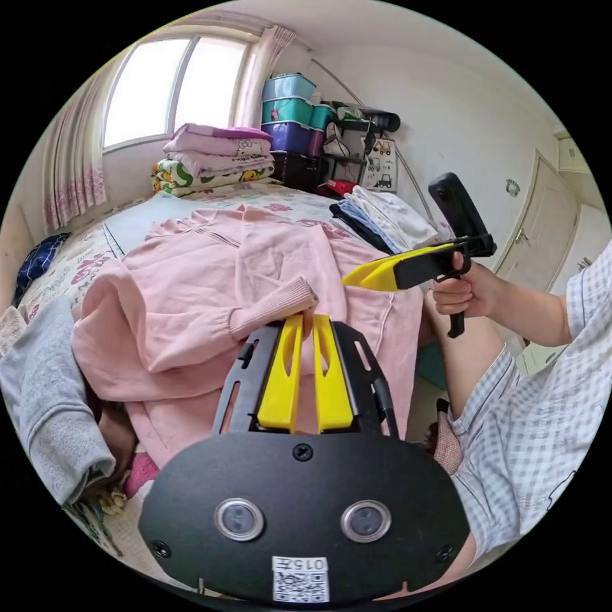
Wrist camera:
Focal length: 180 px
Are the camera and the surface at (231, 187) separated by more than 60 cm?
yes
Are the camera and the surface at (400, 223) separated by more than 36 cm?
yes
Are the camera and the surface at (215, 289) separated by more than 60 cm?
no
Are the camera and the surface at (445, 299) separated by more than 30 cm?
no
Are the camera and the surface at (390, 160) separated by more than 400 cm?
no
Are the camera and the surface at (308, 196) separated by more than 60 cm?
yes
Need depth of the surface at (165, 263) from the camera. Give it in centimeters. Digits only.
37.2
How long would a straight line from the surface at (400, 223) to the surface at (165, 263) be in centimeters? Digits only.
88.9
